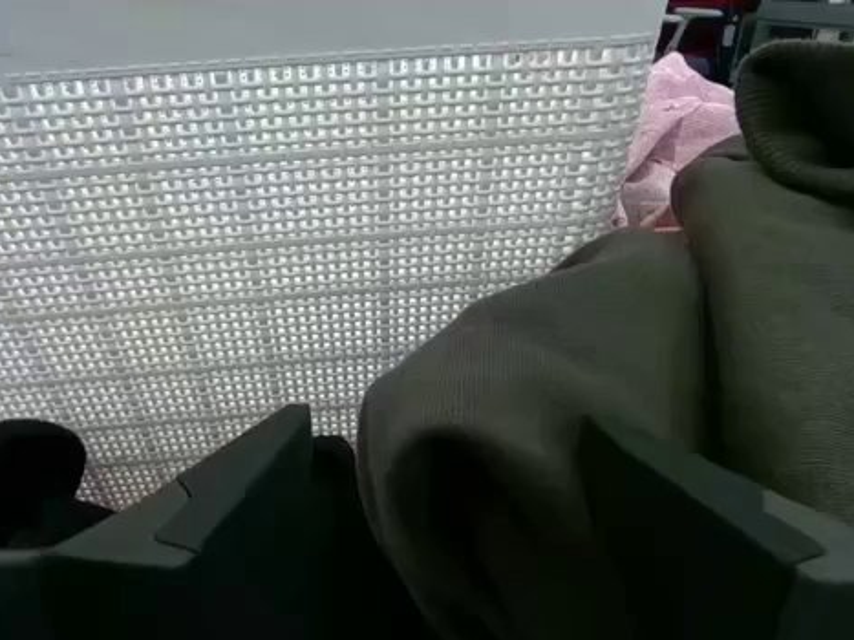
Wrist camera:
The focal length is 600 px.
Question: For someone behind the camera facing the same way, is the pink garment at 690,116 on their right-hand side?
1) yes 2) no
Answer: 1

Question: Relative to the cloth at 657,364, is the camera's pointing error a leftward one?
1) no 2) yes
Answer: 2

